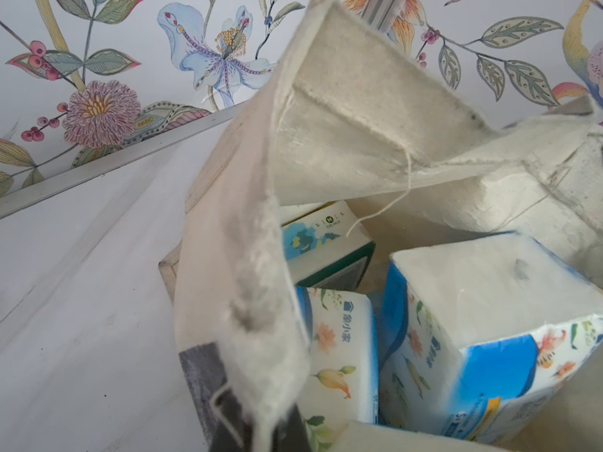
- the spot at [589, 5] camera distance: 0.428 m.
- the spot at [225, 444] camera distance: 0.071 m.
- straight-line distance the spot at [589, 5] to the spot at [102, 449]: 0.664 m.
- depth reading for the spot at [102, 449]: 0.254 m.
